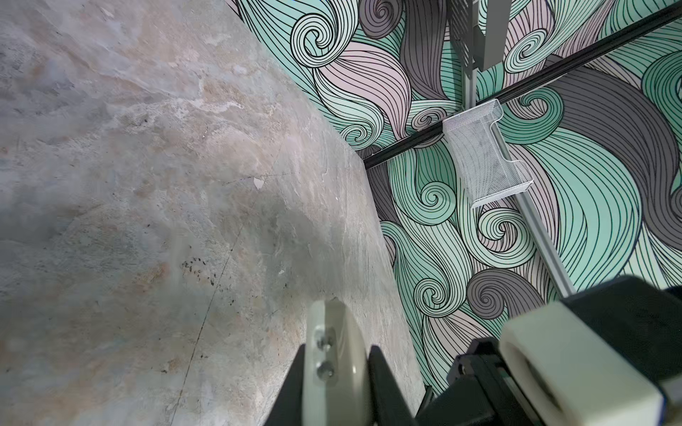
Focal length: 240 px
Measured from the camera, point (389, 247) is eighty-six centimetres away.
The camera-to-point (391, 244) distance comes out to eighty-six centimetres.
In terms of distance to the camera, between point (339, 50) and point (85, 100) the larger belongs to point (339, 50).
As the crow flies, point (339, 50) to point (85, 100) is fifty-one centimetres.
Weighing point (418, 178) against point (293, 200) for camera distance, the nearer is point (293, 200).
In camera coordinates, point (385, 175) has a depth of ninety-two centimetres.
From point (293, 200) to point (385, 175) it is sixty-one centimetres.
